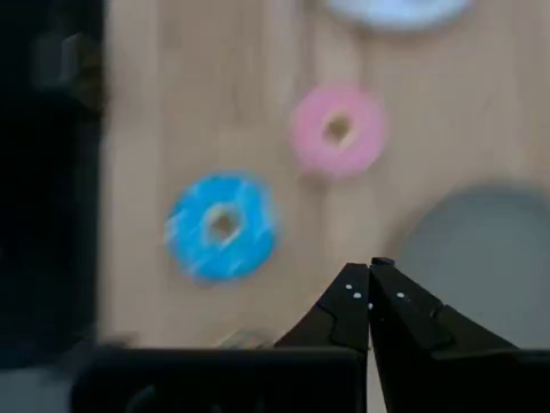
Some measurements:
[request] If the pink donut near x=340, y=135 were in the middle of the frame, which direction, right or left, would the camera turn to put the tiny blue donut near x=220, y=225 there instead?
[reply] Left.
[request] For the quickest grab of the grey plate near x=497, y=251, should the gripper parked at the left or right edge of the picture be used?
[reply] Right.
